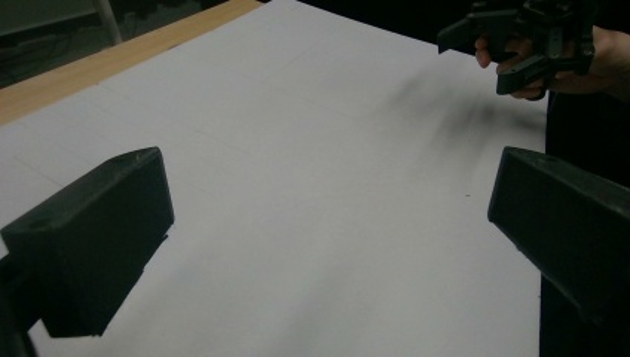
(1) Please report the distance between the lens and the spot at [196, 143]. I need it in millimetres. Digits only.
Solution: 328
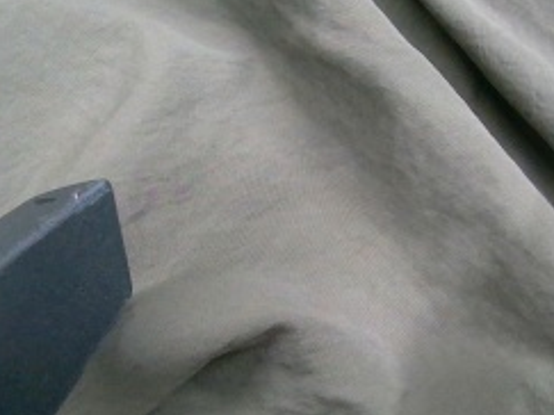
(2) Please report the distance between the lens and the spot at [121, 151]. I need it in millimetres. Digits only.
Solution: 108
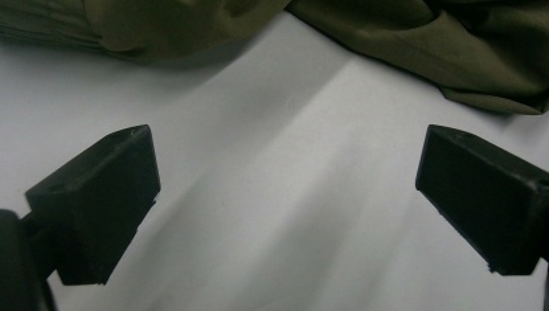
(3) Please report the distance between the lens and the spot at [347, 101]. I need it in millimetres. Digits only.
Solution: 156
